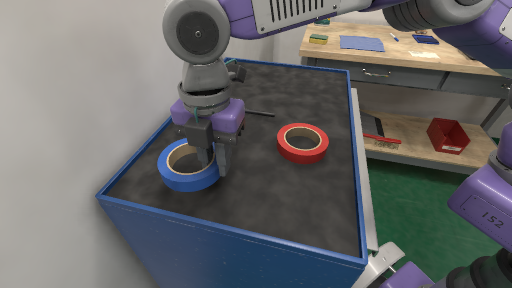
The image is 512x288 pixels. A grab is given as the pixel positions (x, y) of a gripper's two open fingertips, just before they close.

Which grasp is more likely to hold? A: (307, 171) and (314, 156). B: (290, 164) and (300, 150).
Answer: B

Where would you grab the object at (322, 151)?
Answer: [[312, 146], [332, 149]]

